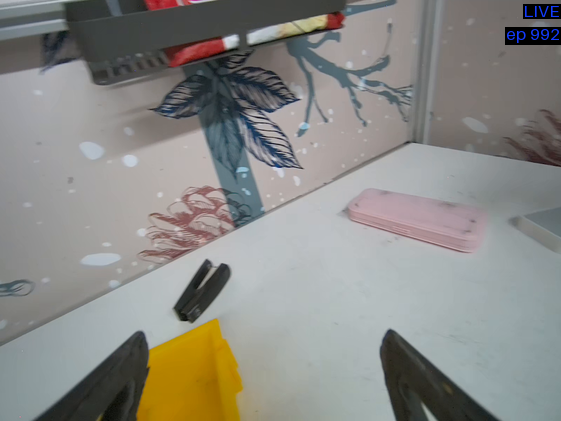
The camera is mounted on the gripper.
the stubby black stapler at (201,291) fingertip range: 12 inches
